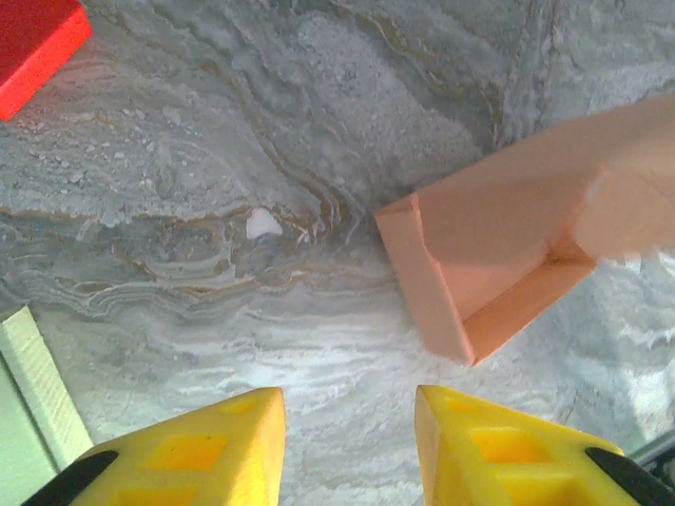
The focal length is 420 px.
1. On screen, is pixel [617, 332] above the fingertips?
yes
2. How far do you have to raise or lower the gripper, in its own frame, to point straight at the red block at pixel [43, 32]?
up by 8.1 cm
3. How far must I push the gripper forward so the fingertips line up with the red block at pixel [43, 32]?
about 12.4 cm
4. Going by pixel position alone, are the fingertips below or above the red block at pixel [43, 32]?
below
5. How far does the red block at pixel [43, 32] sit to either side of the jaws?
left by 12.8 cm
